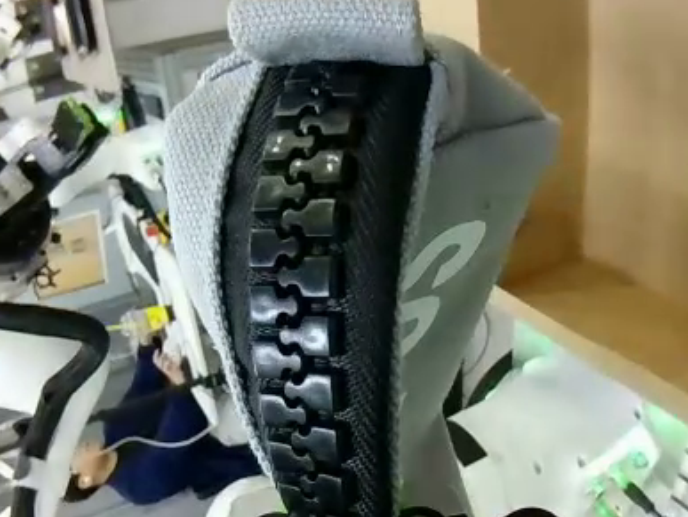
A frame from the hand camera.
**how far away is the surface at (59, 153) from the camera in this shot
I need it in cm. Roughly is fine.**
Estimated at 40 centimeters.

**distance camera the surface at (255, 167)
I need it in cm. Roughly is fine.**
Somewhere near 9 centimeters.

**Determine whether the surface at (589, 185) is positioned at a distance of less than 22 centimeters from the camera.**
No.

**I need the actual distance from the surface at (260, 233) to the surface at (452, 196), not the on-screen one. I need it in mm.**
Somewhere around 44 millimeters.

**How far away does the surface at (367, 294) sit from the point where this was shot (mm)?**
That's 85 millimeters.

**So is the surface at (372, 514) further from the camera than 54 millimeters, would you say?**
Yes.

